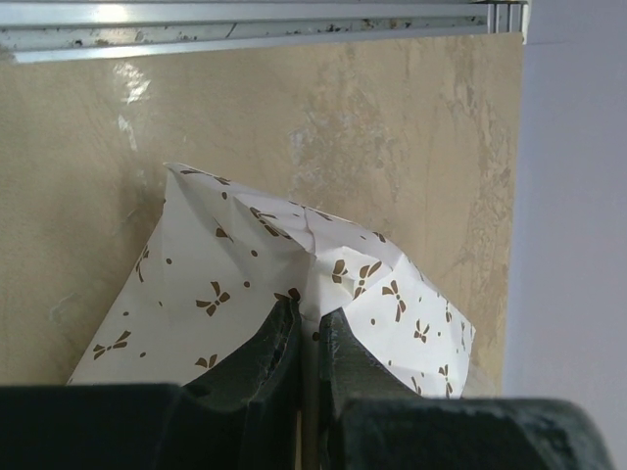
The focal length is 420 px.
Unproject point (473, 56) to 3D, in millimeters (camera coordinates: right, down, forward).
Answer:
(149, -166, 384)

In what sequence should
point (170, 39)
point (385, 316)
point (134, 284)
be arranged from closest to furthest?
point (385, 316) → point (134, 284) → point (170, 39)

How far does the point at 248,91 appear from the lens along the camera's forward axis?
0.244 metres

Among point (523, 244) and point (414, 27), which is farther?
point (523, 244)

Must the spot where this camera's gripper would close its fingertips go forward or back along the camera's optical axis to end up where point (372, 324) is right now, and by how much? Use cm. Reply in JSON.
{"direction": "forward", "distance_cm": 1.9}

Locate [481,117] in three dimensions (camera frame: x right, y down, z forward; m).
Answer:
(0.169, -0.117, 0.415)

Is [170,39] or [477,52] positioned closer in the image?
[170,39]

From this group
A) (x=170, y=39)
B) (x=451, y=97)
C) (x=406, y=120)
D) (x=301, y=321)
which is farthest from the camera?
(x=451, y=97)

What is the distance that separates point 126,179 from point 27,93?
0.171 feet

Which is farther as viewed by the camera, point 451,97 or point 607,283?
point 607,283

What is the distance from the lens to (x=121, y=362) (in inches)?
7.63

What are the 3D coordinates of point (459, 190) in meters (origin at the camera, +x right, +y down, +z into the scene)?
(0.147, -0.044, 0.415)

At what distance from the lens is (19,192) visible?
184 millimetres

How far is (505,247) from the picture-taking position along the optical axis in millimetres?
514

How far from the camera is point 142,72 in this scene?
20.6 cm

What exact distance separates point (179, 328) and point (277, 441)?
11.6 centimetres

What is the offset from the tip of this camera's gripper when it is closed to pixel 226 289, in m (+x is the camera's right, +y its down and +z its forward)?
(-0.035, -0.004, 0.022)

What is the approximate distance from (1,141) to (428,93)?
0.971ft

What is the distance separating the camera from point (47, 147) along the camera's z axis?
18.7 cm

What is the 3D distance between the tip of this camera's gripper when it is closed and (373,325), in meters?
0.033

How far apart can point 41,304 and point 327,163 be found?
0.605 ft

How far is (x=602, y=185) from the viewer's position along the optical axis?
1.460 ft

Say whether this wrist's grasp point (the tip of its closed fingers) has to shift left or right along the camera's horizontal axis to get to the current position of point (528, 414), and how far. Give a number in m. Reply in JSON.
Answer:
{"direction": "right", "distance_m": 0.017}

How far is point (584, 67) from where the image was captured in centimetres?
42.7

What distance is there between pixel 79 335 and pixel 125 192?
0.074 metres

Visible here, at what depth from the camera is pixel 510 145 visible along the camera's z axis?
46.5 cm

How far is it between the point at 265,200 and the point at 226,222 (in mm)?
17
